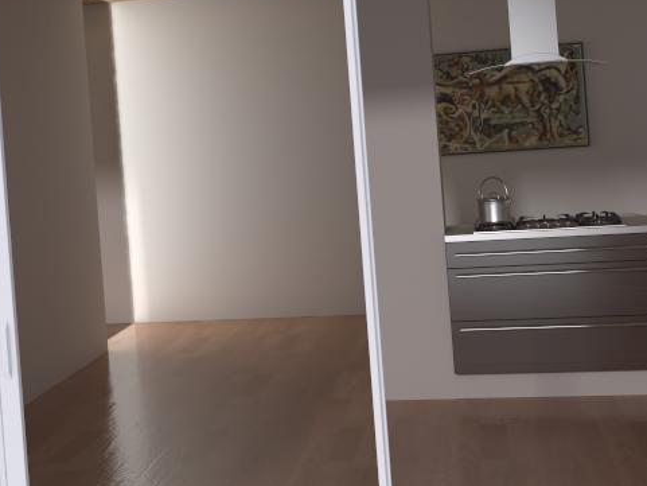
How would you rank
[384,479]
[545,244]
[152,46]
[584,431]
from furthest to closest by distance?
1. [152,46]
2. [545,244]
3. [584,431]
4. [384,479]

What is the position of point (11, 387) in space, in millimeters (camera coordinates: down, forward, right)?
(423, 3464, -912)

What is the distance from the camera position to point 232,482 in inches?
214

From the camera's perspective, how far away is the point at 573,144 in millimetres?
9410

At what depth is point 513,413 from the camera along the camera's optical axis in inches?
252

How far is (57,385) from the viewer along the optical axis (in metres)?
7.67

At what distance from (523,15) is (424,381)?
2.08m

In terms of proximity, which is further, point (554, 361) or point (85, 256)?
point (85, 256)

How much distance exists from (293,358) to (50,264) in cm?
175

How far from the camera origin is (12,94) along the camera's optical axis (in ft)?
23.4

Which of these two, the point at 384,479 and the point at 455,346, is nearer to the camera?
the point at 384,479

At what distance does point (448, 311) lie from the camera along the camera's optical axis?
673 centimetres

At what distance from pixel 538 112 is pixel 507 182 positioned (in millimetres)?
592

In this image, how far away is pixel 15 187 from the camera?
23.4ft

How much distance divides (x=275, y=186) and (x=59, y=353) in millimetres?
2647

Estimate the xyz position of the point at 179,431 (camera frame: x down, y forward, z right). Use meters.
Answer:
(0.99, 6.37, -0.76)

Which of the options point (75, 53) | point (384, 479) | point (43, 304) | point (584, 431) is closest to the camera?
point (384, 479)

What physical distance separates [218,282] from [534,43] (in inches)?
162

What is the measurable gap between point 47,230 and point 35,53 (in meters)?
1.16

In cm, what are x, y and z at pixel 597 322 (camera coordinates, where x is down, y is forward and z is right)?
(41, 656, 144)

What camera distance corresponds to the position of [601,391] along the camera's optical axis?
6.67m

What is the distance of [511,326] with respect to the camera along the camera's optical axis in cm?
662

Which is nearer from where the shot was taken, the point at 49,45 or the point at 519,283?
the point at 519,283
